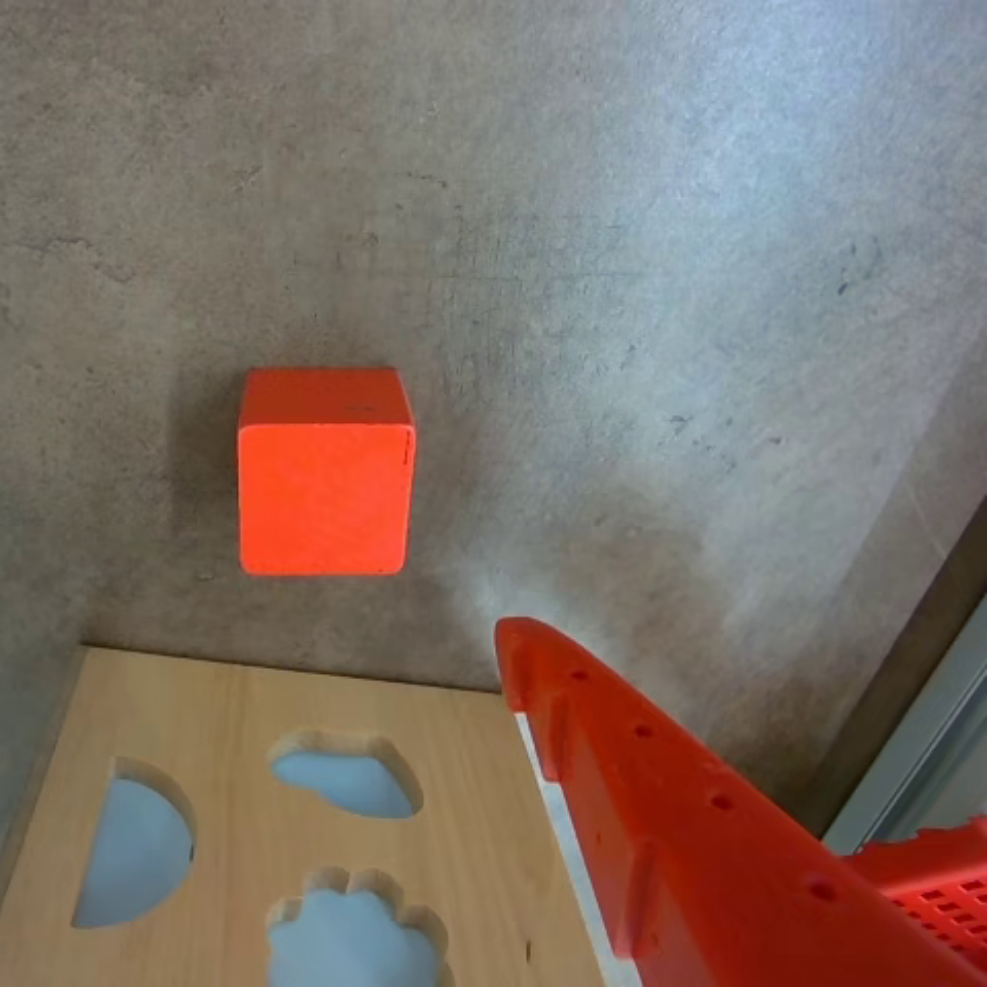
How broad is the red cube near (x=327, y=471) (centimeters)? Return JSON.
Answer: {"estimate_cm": 2.7}
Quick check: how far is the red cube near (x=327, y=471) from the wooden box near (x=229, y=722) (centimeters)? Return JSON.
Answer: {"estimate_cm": 7.9}
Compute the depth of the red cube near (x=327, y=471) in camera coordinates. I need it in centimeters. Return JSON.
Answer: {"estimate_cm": 25.4}
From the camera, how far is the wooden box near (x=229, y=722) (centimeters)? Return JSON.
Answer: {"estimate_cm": 31.6}
